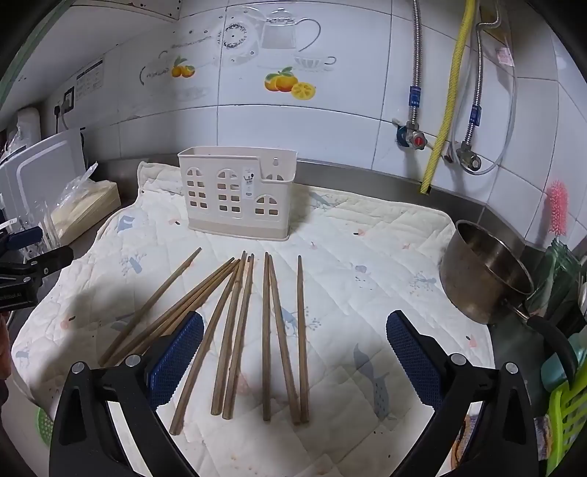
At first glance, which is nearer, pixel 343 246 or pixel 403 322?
pixel 403 322

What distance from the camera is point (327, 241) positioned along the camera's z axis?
396mm

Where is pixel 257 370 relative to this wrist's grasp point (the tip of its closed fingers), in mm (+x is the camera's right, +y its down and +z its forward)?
(-36, 82, 69)

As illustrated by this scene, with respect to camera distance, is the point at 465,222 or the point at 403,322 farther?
the point at 465,222

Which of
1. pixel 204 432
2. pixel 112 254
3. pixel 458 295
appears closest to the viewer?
pixel 204 432

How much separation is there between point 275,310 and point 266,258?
98 millimetres

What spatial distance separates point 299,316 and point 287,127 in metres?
0.351

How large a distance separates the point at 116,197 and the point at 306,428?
0.640 metres

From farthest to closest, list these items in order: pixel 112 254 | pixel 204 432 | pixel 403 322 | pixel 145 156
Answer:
pixel 145 156
pixel 112 254
pixel 204 432
pixel 403 322

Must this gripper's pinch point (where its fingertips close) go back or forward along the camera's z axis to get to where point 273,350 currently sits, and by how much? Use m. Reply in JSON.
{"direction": "forward", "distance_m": 0.090}

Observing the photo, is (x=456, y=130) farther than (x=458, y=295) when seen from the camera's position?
Yes

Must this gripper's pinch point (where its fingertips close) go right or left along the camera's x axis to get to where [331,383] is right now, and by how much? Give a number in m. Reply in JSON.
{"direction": "right", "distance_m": 0.037}

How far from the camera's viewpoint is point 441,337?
23.3cm

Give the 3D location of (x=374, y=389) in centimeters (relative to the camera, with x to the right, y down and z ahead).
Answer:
(8.1, 13.9, 18.3)

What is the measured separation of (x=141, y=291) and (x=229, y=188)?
0.665 ft

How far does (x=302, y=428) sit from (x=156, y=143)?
0.617 m

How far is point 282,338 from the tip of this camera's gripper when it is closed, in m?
0.116

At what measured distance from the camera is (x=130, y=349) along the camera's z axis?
0.613ft

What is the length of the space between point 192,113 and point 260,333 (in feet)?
1.513

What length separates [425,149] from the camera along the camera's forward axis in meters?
0.374

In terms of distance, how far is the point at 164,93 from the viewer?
364 mm

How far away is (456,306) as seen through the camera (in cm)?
27.5

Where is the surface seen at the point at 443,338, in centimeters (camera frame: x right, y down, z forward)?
(19.7, 11.7, 23.2)

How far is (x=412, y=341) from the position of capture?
0.257 feet

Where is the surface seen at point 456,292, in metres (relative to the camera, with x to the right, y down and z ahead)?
(0.249, 0.066, 0.272)

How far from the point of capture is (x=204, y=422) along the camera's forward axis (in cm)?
14.5

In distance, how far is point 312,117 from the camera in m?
0.382
